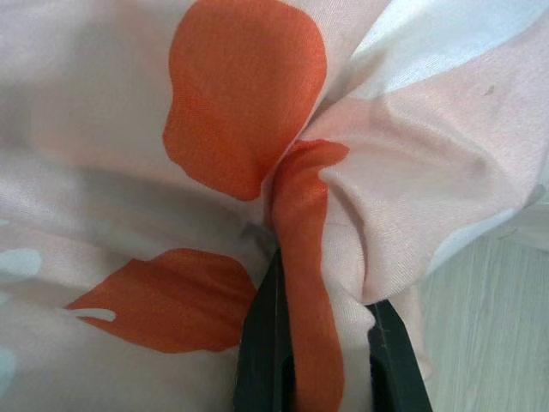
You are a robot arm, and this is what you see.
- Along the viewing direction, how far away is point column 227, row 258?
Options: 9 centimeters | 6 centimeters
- 9 centimeters
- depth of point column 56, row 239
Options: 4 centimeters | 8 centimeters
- 8 centimeters
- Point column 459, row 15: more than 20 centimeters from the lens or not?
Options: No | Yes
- No
